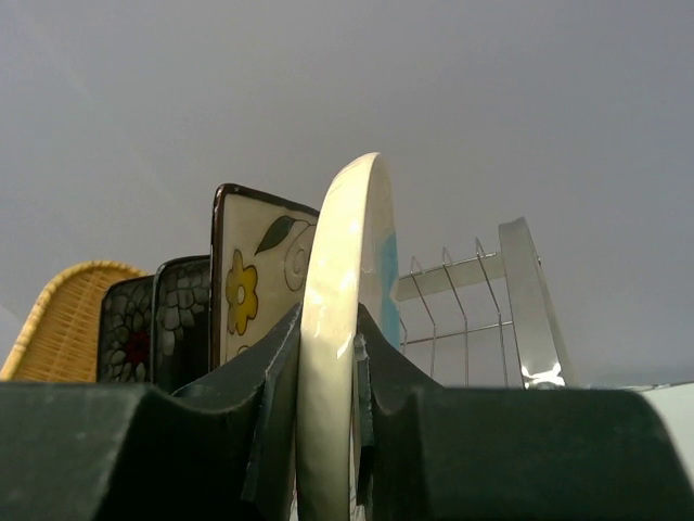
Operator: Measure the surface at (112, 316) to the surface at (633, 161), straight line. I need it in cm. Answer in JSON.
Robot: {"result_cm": 48.9}
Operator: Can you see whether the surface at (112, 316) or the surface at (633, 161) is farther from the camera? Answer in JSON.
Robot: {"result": "surface at (633, 161)"}
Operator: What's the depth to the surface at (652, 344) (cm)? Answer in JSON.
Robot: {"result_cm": 55.4}
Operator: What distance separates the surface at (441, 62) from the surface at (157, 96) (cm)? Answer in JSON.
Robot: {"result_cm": 29.9}
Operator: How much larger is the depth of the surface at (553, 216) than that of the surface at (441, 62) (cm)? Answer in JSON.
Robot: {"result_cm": 7.4}
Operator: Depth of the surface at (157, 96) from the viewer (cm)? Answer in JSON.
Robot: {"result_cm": 45.5}
